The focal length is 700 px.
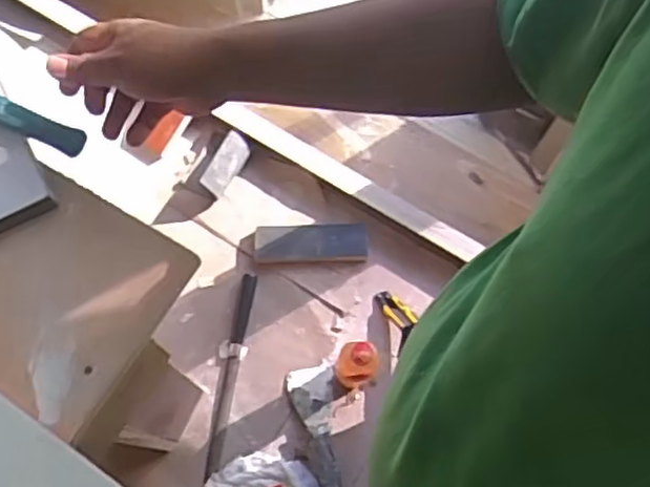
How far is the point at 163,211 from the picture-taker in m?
1.137

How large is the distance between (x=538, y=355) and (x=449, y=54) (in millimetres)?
273

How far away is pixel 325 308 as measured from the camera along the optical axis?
42.33 inches

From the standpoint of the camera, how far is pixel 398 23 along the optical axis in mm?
479

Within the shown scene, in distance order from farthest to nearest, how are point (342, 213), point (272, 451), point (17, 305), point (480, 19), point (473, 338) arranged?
1. point (342, 213)
2. point (272, 451)
3. point (17, 305)
4. point (480, 19)
5. point (473, 338)

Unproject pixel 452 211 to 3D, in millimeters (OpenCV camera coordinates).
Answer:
(271, -68, 1510)

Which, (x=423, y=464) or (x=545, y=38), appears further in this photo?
(x=545, y=38)

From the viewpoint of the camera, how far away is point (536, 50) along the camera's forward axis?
0.405 meters

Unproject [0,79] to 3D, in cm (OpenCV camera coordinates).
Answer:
(-58.1, -29.4, 125.0)

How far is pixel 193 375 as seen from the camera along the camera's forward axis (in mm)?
1041

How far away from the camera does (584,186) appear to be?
0.266 metres

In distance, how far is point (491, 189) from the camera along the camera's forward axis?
1.502 m

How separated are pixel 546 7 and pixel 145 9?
1.525m

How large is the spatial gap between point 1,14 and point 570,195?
116.5 cm

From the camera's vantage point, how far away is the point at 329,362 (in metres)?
1.050

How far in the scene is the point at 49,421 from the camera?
0.506 m

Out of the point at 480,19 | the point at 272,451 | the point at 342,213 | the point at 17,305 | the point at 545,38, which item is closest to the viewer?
the point at 545,38

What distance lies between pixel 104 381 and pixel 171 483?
1.683ft

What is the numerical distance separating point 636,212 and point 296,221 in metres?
0.899

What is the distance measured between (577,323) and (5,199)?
442mm

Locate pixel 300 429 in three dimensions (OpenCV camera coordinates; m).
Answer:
(-0.035, 0.269, 1.018)

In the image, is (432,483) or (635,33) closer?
(635,33)

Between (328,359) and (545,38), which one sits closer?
(545,38)
